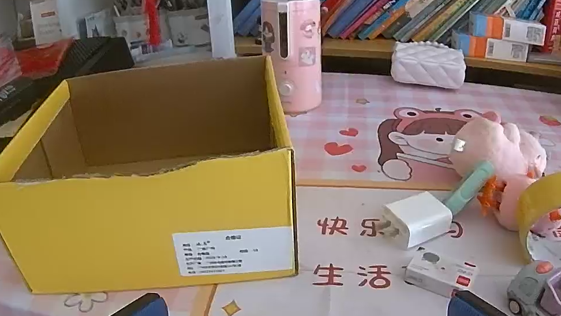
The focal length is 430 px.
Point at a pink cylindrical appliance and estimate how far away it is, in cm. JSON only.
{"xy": [290, 26], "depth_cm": 53.3}
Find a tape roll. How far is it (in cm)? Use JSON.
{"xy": [559, 190], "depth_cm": 31.0}
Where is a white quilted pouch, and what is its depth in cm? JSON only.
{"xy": [427, 63], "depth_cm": 66.2}
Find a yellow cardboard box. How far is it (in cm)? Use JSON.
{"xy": [149, 177], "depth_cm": 27.0}
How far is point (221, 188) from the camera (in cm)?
28.6
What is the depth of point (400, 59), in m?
0.669
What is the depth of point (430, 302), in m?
0.318
